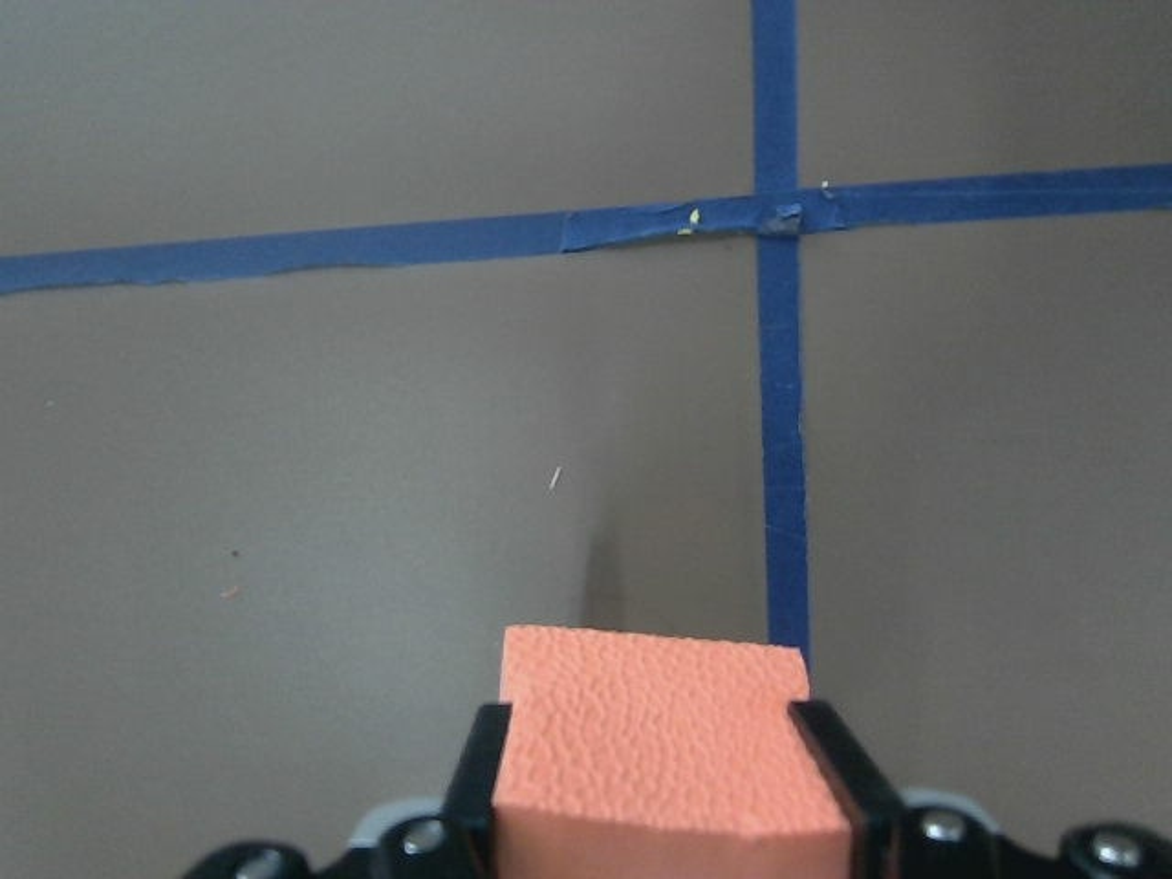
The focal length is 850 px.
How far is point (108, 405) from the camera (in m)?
0.216
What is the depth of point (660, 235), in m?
0.201
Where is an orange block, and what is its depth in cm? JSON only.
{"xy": [656, 760], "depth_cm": 13.5}
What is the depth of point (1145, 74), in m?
0.189
